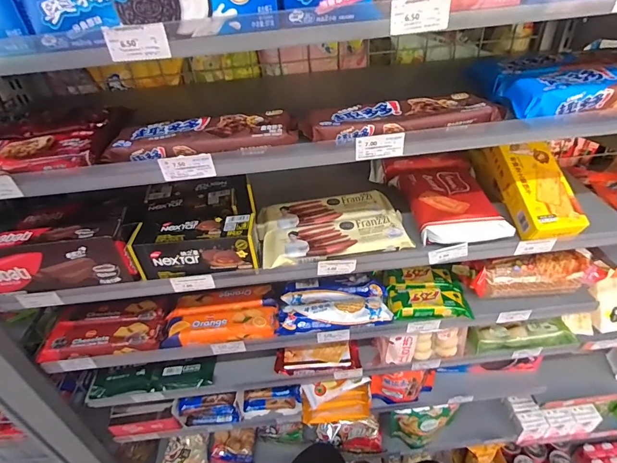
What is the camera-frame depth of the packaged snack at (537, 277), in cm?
61.5
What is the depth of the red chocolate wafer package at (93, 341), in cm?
62.0
